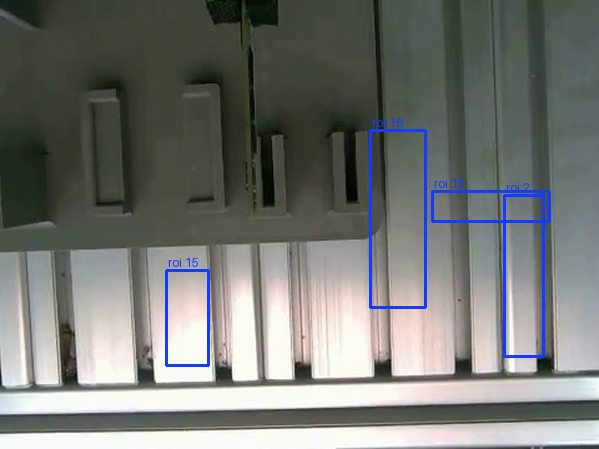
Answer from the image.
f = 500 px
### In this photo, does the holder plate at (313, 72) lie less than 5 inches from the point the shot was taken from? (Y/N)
N

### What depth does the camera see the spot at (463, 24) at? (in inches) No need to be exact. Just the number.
9

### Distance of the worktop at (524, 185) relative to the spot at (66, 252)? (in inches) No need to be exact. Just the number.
9

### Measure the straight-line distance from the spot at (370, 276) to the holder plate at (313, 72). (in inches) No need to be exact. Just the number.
4

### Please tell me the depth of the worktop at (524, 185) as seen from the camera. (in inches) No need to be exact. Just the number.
10

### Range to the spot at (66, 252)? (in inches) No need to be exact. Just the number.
10

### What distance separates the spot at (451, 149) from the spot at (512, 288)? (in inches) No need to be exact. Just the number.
3

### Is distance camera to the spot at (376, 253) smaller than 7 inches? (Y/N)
N

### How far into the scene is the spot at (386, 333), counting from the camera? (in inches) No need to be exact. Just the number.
10

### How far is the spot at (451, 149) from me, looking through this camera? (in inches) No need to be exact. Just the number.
10

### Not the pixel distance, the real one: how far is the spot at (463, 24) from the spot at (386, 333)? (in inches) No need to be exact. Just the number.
6

